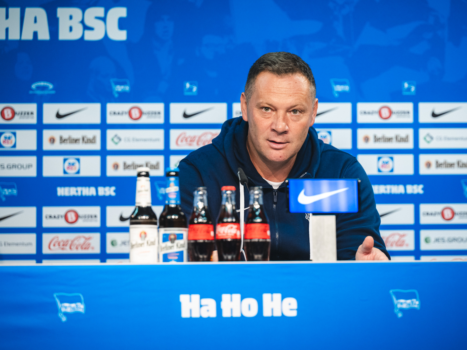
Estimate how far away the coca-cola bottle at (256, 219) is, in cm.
425.9
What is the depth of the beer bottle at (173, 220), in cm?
425.7
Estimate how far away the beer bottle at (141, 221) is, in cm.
420.4
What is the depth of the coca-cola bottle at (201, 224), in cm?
424.7
